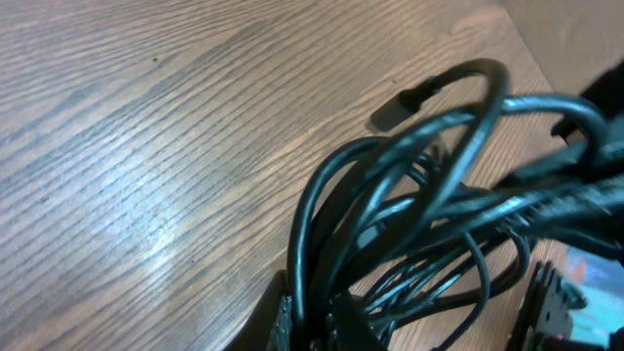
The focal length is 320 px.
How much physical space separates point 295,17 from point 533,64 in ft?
1.940

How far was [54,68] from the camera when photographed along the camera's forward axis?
0.727 ft

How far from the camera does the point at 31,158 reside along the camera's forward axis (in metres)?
0.203

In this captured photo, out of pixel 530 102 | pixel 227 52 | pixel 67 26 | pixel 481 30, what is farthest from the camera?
pixel 481 30

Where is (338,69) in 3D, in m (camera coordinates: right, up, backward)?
(0.030, 0.123, -0.366)

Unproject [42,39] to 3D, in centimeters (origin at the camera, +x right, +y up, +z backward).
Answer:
(-19.2, 9.7, -22.2)

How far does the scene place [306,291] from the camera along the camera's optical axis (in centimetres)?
8.5

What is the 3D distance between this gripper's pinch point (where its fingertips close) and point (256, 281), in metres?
0.177

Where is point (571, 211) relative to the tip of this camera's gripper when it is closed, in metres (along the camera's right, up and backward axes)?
(0.082, 0.023, -0.003)

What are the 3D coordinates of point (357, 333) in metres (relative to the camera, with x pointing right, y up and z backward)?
(0.009, -0.031, -0.061)

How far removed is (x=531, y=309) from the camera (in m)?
0.421

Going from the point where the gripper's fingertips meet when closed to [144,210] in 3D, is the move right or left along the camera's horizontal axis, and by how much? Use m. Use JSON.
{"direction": "left", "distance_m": 0.121}

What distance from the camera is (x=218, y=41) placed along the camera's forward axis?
0.295m

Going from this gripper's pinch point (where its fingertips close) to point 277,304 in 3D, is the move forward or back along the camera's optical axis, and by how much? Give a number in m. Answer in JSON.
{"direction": "back", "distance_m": 0.023}

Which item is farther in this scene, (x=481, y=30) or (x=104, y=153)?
(x=481, y=30)

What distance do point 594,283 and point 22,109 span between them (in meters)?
1.194

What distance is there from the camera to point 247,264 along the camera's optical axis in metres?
0.257

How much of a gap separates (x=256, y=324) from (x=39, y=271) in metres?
0.202

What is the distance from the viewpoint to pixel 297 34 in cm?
34.8

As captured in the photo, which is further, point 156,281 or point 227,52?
point 227,52

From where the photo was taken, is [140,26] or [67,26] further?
[140,26]

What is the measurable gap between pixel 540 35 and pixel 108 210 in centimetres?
81.6

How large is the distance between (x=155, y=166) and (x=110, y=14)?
0.129 m

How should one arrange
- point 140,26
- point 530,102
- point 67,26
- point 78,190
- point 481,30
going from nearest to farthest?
1. point 530,102
2. point 78,190
3. point 67,26
4. point 140,26
5. point 481,30

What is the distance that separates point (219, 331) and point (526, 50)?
2.572 ft

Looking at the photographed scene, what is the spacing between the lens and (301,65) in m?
0.340

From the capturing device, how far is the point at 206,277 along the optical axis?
0.785 feet
